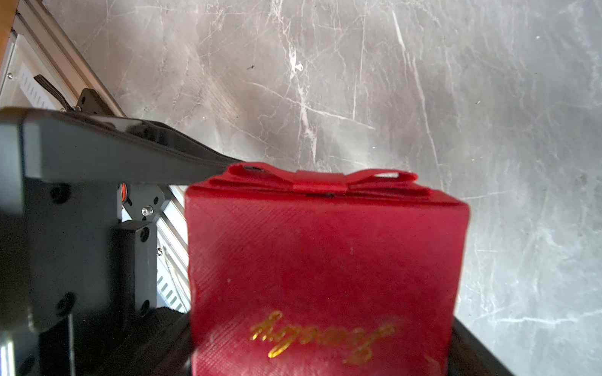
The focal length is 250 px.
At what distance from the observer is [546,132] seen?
167 mm

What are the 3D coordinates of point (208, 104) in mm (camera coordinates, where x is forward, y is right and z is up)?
(289, -103, 89)

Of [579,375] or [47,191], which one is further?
[579,375]

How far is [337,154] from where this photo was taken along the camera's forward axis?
0.768ft

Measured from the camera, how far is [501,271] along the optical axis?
191 mm

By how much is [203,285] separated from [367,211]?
0.053 metres

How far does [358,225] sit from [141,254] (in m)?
0.127

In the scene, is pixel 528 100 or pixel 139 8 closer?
pixel 528 100

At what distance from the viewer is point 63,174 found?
0.289 ft

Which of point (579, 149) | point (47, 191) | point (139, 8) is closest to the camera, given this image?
point (47, 191)

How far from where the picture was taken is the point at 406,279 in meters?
0.073

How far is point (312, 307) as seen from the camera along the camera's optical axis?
0.077 metres

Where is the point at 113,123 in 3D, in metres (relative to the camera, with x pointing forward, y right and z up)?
(0.114, -0.080, 0.026)

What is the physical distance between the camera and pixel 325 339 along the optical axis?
0.079 m

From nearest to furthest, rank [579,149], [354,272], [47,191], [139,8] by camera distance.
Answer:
[354,272], [47,191], [579,149], [139,8]

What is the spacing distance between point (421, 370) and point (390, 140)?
0.167 meters

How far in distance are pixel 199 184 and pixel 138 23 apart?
0.349 meters

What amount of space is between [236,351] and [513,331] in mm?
224

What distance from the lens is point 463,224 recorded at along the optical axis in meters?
0.070

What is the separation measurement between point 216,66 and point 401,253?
27.6 cm

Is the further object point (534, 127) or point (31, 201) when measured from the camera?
point (534, 127)

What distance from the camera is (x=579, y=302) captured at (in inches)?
6.83

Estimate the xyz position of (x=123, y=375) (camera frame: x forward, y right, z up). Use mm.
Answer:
(70, -44, -44)
